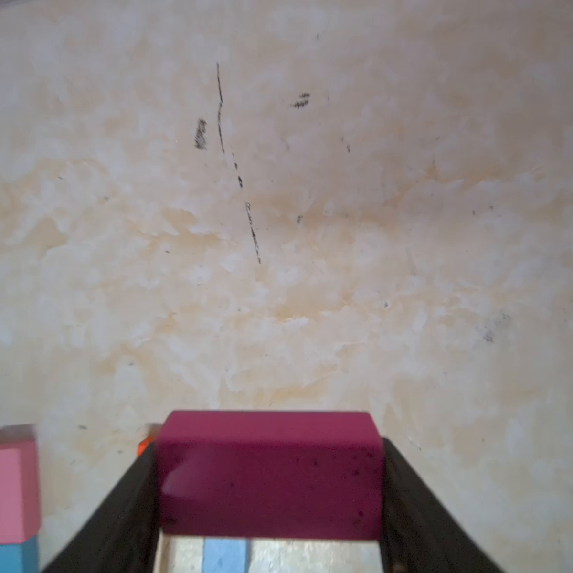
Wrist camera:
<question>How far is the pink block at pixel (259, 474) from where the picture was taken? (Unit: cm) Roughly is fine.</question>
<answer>~8 cm</answer>
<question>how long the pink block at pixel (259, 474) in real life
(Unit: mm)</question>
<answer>~52 mm</answer>
